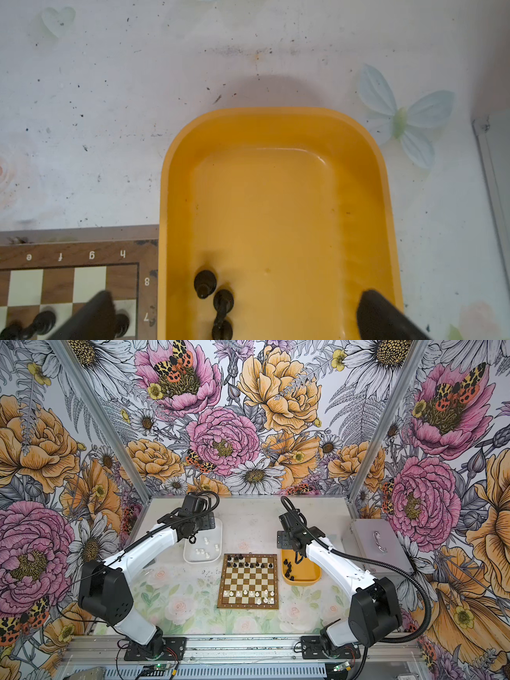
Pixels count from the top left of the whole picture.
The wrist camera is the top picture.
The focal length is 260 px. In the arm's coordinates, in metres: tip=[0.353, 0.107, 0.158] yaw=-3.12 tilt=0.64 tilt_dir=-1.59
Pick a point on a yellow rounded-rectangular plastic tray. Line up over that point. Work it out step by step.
Yellow rounded-rectangular plastic tray: at (177, 171)
Spot straight below the gripper: (229, 243)
Gap right in the image ≈ -0.040 m
Gap up in the image ≈ 0.056 m
Image right, in the arm's axes = (cos(yaw), sin(yaw)) = (cos(-3.12), sin(-3.12)) = (-1.000, -0.022)
Image up, in the arm's axes = (-sin(yaw), cos(yaw)) = (0.022, -1.000)
Move = gap right * image right + gap up * image up = -0.040 * (-1.000, -0.022) + 0.056 * (0.022, -1.000) = (0.041, -0.055) m
Goal = tip + move = (0.353, 0.107) + (0.041, -0.055) = (0.394, 0.052) m
Length of the move = sqrt(0.041^2 + (-0.055)^2) = 0.069 m
Lined up already (within 0.02 m)? 0.069 >= 0.02, so no
